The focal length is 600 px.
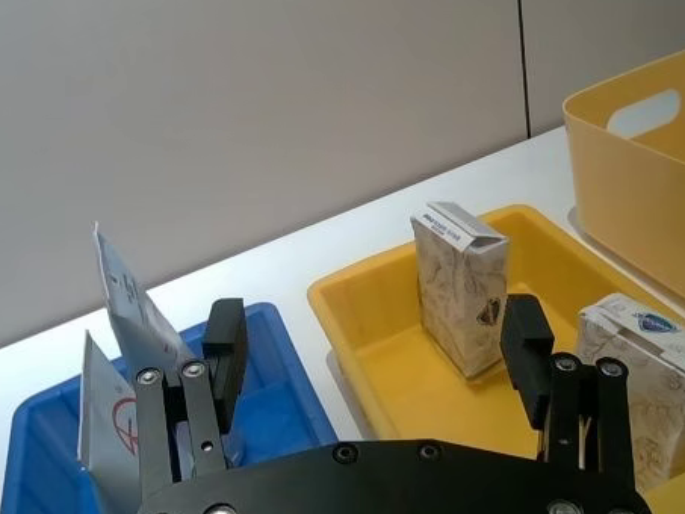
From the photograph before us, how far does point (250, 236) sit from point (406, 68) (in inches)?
9.21

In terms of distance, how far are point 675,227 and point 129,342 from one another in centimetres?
36.1

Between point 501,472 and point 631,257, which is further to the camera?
point 631,257

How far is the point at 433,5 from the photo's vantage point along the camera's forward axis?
584 millimetres

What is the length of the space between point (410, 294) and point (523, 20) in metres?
0.37

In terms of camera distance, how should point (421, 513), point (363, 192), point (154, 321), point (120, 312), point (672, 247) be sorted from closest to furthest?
point (421, 513), point (120, 312), point (154, 321), point (672, 247), point (363, 192)

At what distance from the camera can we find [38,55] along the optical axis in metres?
0.45

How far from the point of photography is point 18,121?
0.47 m

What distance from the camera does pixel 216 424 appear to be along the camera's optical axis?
0.489 ft

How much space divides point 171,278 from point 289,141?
17.9cm

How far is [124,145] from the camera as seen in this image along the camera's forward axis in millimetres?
514

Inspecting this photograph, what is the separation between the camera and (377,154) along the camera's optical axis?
2.087 ft

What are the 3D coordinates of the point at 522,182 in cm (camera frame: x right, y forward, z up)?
(20.1, 65.8, 8.4)

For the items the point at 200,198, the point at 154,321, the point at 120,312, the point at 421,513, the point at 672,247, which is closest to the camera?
the point at 421,513

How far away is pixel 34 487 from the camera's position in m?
0.38

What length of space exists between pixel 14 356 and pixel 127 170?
204 mm

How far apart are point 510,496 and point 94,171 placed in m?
0.48

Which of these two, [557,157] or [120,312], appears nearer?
[120,312]

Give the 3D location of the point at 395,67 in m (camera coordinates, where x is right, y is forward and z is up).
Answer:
(0.054, 0.597, 0.192)

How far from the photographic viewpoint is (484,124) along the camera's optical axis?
26.96 inches

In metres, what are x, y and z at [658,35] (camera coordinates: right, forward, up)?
(0.406, 0.746, 0.285)

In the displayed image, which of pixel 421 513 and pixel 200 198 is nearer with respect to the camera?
pixel 421 513

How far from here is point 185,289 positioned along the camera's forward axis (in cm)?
58.5
